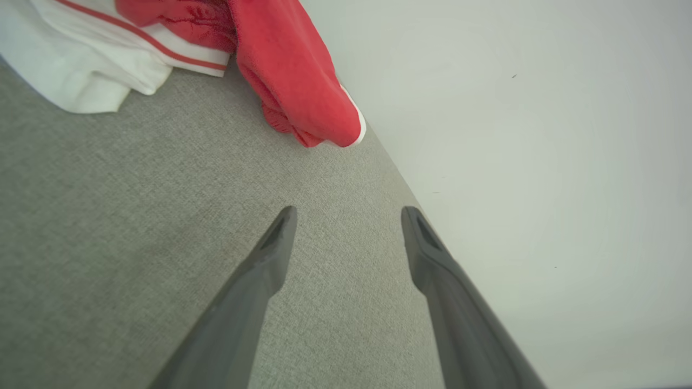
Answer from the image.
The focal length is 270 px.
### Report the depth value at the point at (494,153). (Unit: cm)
56.1 centimetres.

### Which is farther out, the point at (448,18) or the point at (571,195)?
The point at (571,195).

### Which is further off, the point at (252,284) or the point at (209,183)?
The point at (209,183).

